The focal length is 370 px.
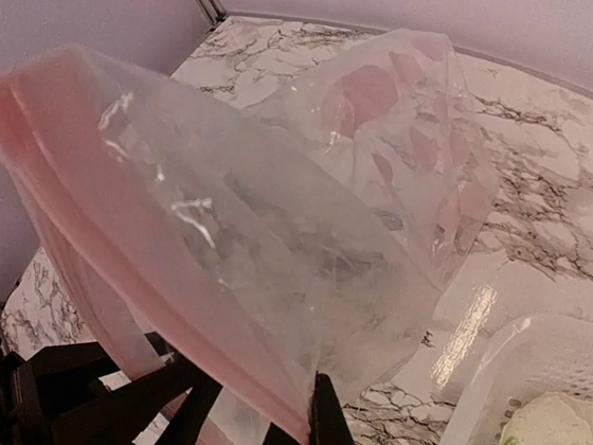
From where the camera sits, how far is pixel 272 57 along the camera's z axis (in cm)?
49.6

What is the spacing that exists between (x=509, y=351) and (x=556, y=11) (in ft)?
1.13

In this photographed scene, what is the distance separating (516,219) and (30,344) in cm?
64.1

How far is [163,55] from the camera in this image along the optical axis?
62.6 centimetres

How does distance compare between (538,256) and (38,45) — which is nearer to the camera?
(538,256)

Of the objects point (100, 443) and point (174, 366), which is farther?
point (174, 366)

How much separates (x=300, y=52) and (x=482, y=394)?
46.9cm

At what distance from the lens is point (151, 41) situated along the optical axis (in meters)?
0.59

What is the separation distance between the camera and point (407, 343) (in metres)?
0.27

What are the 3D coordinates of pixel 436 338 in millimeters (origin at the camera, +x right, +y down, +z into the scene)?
(113, 94, 272)

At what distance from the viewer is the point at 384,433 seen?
0.828ft

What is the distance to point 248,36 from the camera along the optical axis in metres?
0.55

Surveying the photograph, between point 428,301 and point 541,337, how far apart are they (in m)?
0.12

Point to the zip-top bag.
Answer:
[284,223]

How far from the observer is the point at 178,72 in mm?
571

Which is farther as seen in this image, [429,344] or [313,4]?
[313,4]

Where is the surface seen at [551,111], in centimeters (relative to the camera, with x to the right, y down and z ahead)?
(27.3, -11.6, 31.3)

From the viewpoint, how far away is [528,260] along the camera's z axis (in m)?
0.27
